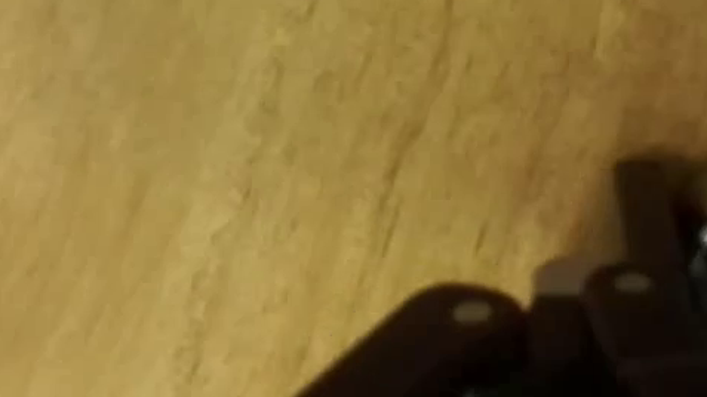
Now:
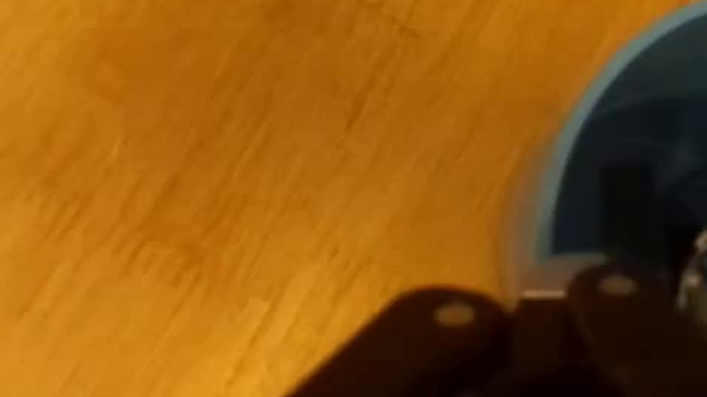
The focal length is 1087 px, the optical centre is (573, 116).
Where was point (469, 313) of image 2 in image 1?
on the gripper
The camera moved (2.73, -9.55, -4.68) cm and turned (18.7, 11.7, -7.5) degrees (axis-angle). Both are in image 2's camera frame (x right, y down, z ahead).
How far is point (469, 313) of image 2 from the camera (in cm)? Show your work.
Match in image 1: it moves with the camera, so can't triangulate
Depth: about 11.7 cm
